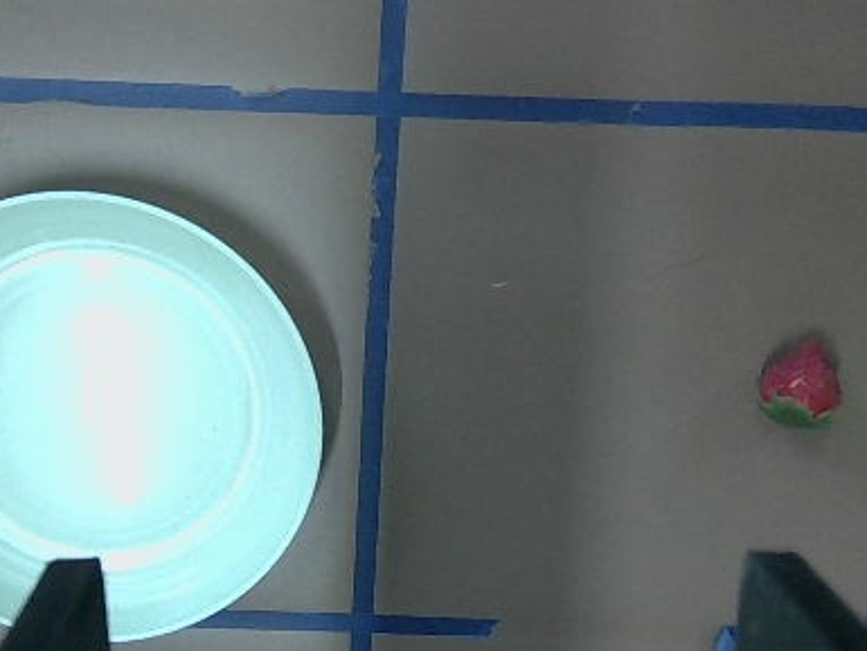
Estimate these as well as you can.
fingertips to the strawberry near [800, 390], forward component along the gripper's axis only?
27.1 centimetres.
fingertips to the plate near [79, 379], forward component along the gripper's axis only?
28.7 centimetres.
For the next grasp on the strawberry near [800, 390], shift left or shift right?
Right.
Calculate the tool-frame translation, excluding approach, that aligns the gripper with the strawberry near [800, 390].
Right 16.8 centimetres; down 4.2 centimetres.
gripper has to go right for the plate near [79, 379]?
No.
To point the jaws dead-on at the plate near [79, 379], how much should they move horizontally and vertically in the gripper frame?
Left 13.1 centimetres; down 4.3 centimetres.
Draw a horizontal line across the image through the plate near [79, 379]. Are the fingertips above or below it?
Below.
